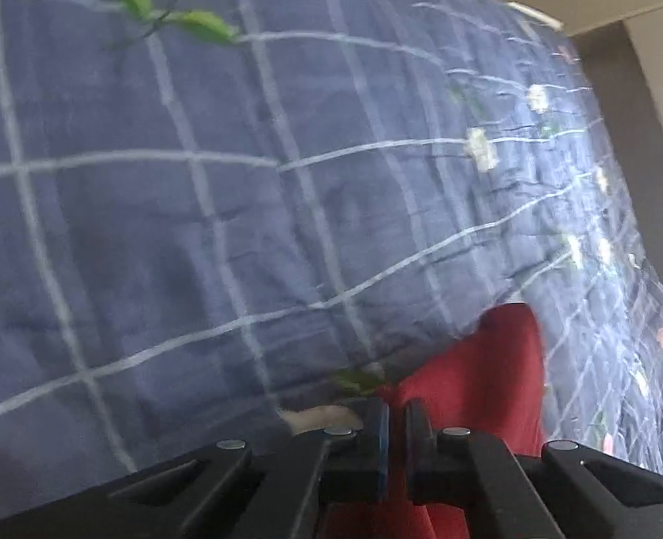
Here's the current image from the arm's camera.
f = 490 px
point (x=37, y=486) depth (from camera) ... 11 centimeters
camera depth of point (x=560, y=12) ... 123 centimeters
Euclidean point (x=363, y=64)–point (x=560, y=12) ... 133 centimeters
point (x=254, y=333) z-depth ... 19 centimeters
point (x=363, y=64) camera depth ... 28 centimeters
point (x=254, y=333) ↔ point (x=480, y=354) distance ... 10 centimeters
